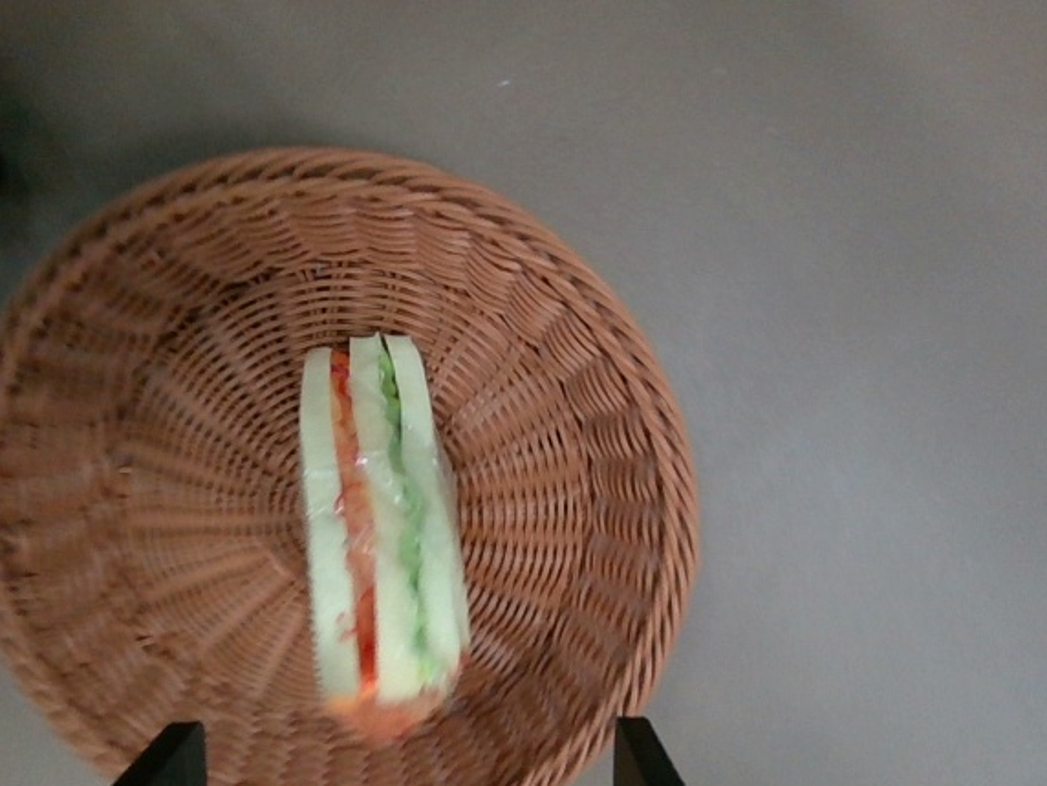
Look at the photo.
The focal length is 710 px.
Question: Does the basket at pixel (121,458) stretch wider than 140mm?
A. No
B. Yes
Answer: B

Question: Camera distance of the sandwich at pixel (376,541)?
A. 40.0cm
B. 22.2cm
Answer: B

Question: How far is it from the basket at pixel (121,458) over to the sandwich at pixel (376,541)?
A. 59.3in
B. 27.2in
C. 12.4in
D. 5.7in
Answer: D

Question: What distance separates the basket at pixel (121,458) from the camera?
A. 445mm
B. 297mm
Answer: B

